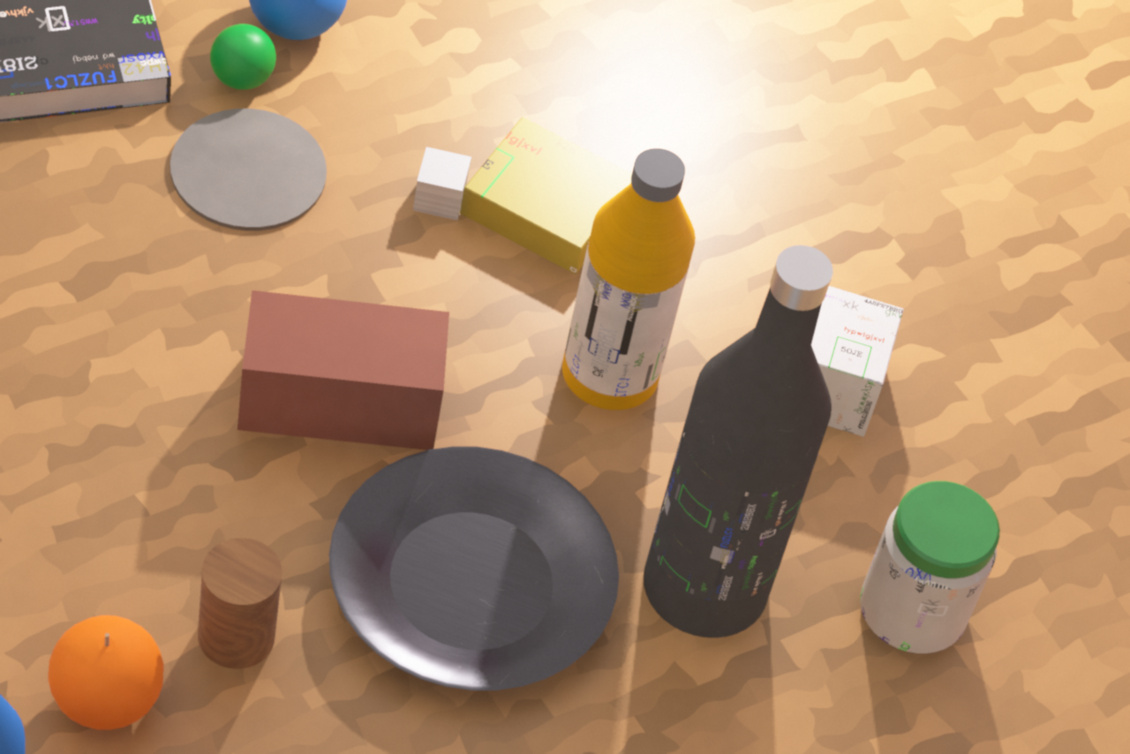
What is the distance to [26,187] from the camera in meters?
1.932

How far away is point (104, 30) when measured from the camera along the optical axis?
78.20 inches

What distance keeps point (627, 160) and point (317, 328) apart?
295mm

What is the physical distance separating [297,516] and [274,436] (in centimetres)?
6.0

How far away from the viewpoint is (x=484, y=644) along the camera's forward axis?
1.769 meters

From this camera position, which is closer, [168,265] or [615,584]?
[615,584]

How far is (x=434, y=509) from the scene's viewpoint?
5.965 feet

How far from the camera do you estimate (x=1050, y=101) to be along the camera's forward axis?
2098 millimetres

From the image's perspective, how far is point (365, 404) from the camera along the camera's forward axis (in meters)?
1.816

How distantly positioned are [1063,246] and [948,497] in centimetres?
31.9

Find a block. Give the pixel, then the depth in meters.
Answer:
[342,370], 1.802 meters

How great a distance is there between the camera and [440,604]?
1781 mm

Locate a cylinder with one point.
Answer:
(239, 602)

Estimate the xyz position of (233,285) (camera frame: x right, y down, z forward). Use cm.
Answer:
(-20.7, -5.7, 190.7)

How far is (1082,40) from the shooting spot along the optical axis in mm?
2138

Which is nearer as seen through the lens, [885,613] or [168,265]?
[885,613]

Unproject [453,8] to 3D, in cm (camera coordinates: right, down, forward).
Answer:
(-7.6, -25.1, 207.5)

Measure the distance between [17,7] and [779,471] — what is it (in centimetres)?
64.4
